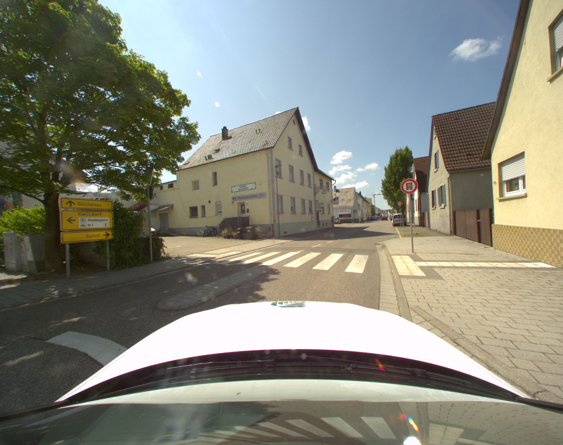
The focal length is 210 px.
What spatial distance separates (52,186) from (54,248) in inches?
95.6

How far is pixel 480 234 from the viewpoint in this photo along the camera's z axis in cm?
984

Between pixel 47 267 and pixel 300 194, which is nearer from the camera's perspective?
pixel 47 267

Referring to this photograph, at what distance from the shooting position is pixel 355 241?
13186mm

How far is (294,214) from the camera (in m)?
22.5

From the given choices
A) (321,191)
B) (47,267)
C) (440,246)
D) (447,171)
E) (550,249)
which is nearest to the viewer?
(550,249)

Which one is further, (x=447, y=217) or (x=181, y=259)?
(x=447, y=217)

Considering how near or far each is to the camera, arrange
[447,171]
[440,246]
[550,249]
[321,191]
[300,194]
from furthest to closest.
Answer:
[321,191], [300,194], [447,171], [440,246], [550,249]

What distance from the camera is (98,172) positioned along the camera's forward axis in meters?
9.04

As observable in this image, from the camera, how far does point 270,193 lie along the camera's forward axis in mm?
18700

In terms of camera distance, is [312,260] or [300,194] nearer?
[312,260]

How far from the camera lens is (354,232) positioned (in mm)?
20973

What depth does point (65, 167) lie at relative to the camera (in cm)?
870

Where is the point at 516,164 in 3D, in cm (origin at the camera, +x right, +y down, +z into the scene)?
(751, -181, 685)

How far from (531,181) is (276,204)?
15.5 metres

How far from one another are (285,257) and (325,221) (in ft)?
79.0

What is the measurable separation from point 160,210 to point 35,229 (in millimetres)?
17813

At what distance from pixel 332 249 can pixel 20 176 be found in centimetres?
1059

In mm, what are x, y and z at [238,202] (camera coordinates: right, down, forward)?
(-4561, -1815, 20491)

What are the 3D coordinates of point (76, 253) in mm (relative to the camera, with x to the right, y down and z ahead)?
(-9020, 1385, 9098)

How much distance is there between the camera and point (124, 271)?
7499 mm

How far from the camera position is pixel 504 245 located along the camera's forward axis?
749 centimetres

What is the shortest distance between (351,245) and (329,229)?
17.1 metres
